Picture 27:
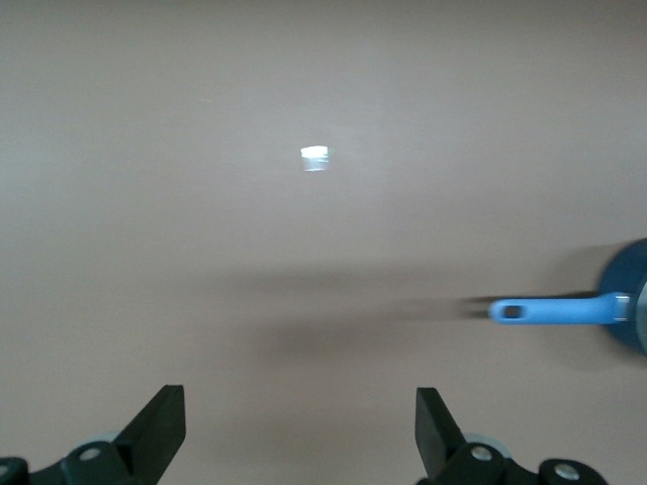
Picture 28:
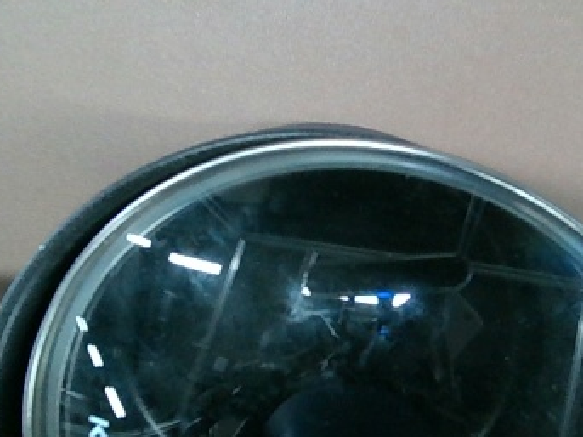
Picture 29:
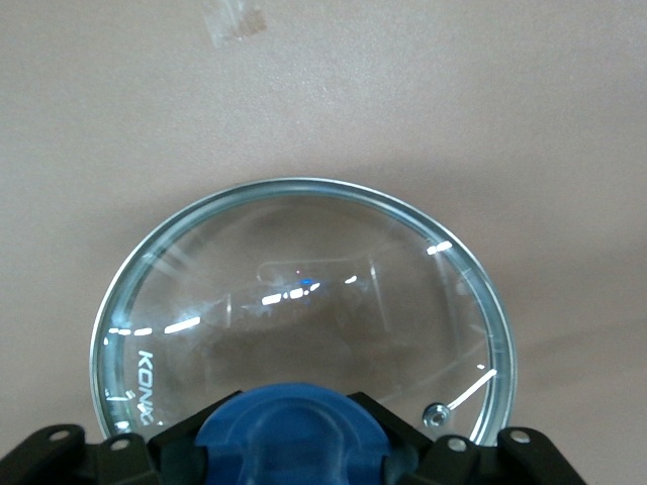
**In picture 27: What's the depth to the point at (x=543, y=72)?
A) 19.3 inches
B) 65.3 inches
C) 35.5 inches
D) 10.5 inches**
A

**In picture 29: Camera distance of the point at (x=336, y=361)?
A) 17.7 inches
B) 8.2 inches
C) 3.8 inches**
B

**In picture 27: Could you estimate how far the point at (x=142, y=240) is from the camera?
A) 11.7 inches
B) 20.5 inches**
B

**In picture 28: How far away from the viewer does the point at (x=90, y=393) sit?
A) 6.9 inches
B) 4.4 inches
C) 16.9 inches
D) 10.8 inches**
A

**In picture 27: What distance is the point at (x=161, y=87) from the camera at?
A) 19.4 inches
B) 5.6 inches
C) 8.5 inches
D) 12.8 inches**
A

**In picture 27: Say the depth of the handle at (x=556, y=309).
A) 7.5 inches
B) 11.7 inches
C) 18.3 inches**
C

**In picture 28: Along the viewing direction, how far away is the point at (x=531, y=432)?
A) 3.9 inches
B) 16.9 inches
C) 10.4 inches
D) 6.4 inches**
D

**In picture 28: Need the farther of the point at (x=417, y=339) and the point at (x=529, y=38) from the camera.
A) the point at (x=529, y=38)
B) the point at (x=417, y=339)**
A

